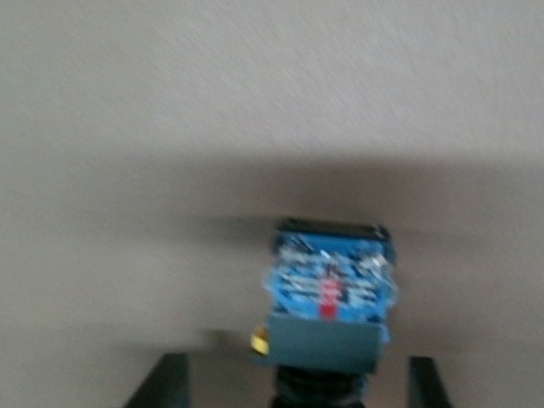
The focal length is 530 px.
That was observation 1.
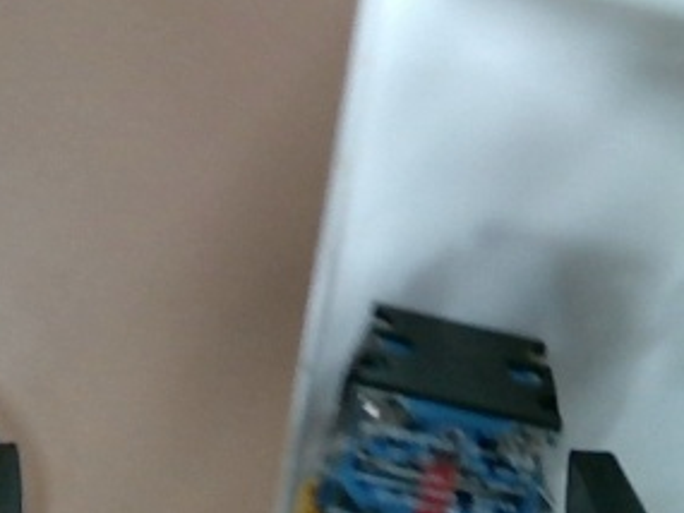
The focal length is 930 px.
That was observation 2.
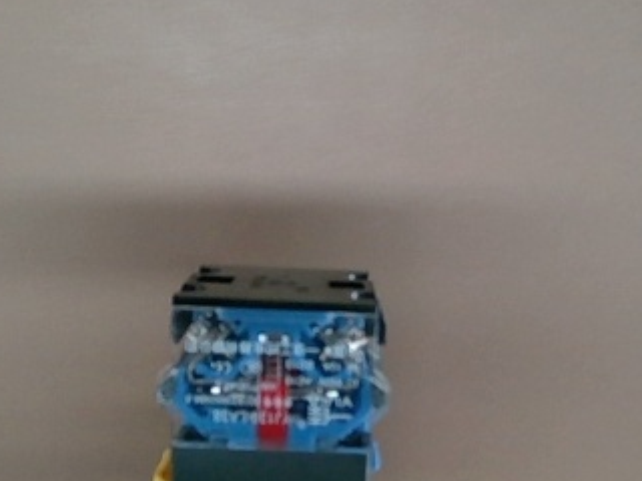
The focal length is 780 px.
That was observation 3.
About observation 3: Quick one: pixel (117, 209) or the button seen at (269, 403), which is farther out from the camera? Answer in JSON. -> {"estimate": "pixel (117, 209)"}
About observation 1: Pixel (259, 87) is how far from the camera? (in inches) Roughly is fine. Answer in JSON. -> {"estimate_in": 7}
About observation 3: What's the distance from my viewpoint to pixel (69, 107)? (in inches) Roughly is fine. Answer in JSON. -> {"estimate_in": 11}
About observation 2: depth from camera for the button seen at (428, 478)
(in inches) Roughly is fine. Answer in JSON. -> {"estimate_in": 7}
